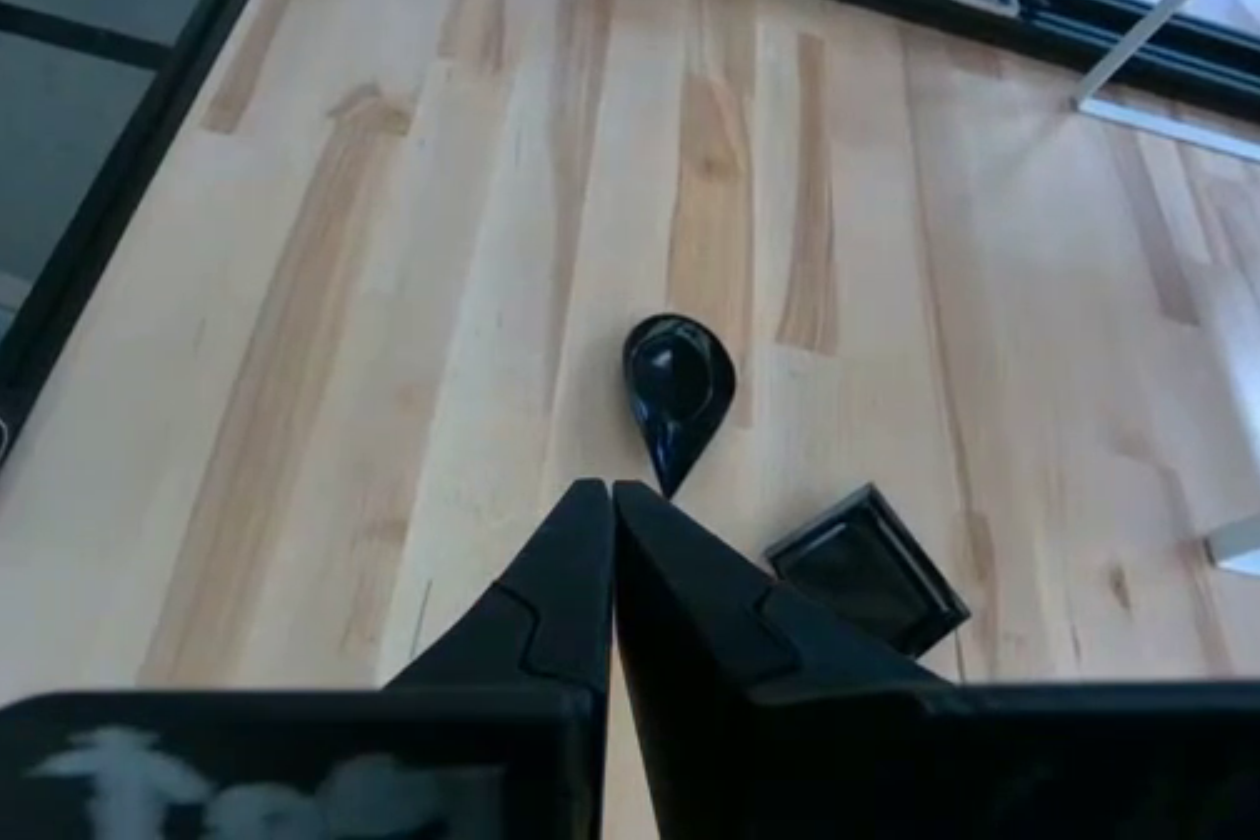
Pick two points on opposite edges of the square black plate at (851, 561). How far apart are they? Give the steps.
Physical size ≈ 6.1 cm
Edges: (818, 519), (918, 653)
Size in pixels = sqrt((918 - 818)^2 + (653 - 519)^2) = 167 px
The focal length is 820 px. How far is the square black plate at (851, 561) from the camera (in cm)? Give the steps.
Distance from the camera = focal length * physical size / size in pixels = 820 * 6.1 / 167 = 30.0 cm
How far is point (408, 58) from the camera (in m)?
0.41
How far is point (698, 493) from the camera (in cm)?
33.0
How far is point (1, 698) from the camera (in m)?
0.24
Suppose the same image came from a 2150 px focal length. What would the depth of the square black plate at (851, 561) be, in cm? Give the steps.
Distance from the camera = focal length * physical size / size in pixels = 2150 * 6.1 / 167 = 78.5 cm
